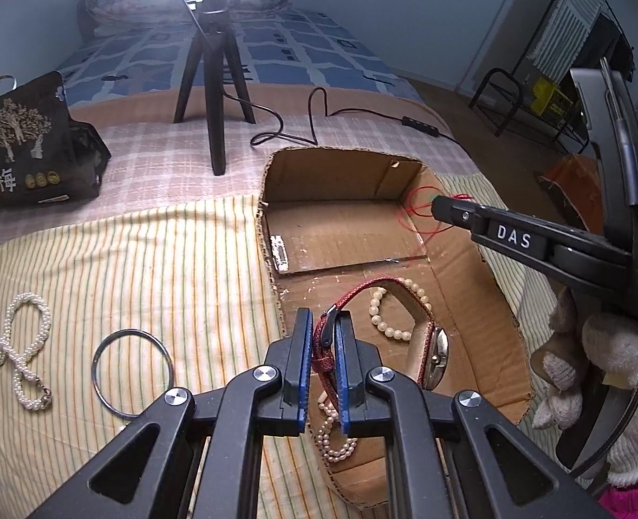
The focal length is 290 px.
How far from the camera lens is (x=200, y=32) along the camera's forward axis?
19.4cm

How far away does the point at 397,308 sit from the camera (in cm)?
24.2

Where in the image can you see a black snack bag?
(19, 147)

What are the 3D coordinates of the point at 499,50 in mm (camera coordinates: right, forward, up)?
(1314, 1341, 1494)

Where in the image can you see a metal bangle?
(133, 371)

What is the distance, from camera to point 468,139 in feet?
4.144

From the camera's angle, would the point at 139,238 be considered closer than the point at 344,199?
Yes

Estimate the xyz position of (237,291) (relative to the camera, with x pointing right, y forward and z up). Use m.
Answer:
(-0.065, 0.222, -0.026)

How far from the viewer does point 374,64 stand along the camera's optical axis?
25.90 inches

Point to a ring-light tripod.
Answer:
(216, 92)

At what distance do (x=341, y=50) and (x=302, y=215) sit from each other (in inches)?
27.92

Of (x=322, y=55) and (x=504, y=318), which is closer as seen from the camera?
(x=504, y=318)

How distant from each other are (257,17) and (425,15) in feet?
3.738

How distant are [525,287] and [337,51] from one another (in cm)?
75.8

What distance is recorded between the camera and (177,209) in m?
0.238

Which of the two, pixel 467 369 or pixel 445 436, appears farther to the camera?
pixel 467 369

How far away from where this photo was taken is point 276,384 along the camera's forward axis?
0.250 ft

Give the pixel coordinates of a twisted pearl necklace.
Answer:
(19,347)

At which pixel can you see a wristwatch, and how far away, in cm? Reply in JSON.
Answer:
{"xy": [434, 355], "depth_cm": 11.3}

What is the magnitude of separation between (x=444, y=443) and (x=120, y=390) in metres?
0.209

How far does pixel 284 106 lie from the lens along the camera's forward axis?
0.386 m

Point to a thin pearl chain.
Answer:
(335, 440)

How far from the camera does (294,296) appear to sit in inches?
8.91
